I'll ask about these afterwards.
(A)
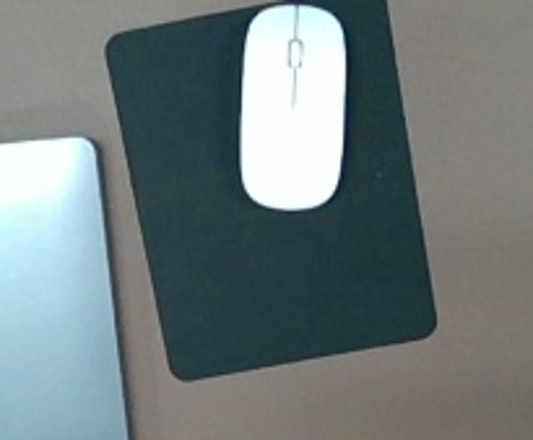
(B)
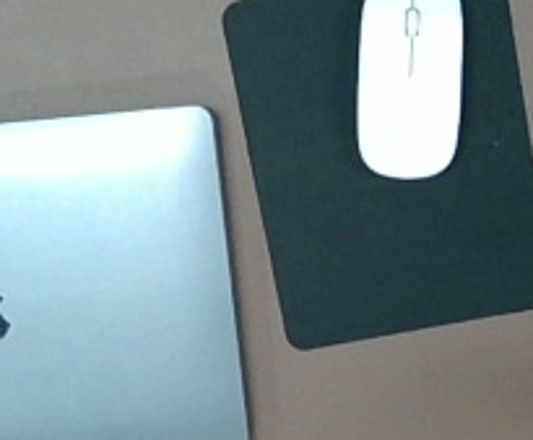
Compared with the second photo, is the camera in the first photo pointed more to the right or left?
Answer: right
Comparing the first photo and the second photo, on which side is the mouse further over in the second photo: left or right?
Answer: right
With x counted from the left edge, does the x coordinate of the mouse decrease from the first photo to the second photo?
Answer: no
